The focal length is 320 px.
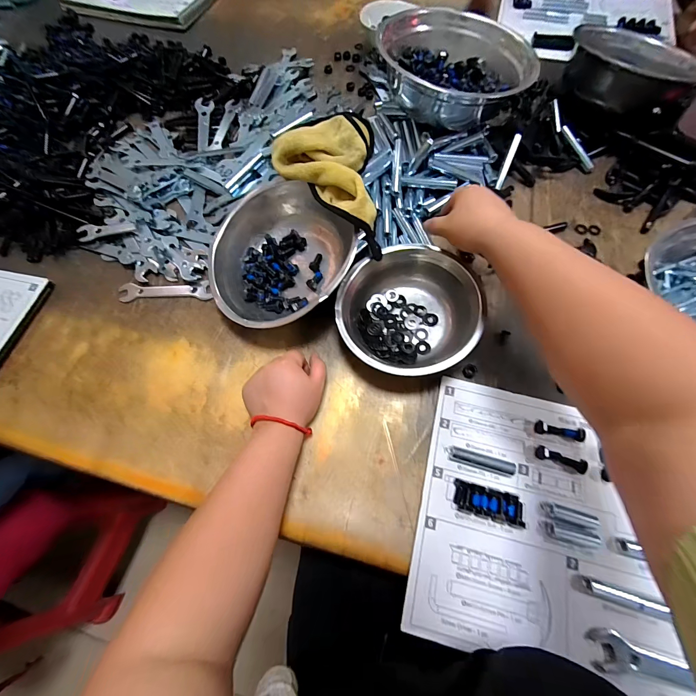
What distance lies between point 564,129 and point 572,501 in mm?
604

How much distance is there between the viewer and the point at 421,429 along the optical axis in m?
0.407

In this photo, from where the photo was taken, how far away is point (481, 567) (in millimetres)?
345

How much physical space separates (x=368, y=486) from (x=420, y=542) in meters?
0.081

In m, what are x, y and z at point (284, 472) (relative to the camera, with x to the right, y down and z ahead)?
(-0.071, 0.139, 0.352)

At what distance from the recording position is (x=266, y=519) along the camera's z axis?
1.060 feet

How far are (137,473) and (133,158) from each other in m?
0.562

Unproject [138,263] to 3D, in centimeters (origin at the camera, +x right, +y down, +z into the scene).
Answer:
(-33.5, -13.6, 50.5)

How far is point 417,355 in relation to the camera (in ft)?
1.426

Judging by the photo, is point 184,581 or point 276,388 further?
point 276,388

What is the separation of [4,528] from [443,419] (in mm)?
810

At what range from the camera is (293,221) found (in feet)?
1.626

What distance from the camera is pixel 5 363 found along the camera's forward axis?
454 millimetres

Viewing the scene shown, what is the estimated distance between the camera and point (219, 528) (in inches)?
11.64

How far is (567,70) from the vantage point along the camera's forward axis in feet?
1.862

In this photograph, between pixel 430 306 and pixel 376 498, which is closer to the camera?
pixel 376 498

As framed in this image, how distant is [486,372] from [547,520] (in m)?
0.181

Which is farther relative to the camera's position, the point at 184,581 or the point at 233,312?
the point at 233,312

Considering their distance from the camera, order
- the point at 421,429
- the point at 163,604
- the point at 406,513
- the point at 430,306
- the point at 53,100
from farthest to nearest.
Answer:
1. the point at 53,100
2. the point at 430,306
3. the point at 421,429
4. the point at 406,513
5. the point at 163,604

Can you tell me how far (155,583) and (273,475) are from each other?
0.415 feet

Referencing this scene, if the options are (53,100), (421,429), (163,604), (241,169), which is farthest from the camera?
(53,100)

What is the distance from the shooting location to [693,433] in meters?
0.187

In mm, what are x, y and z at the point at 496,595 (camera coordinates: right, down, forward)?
(158, 263, 335)
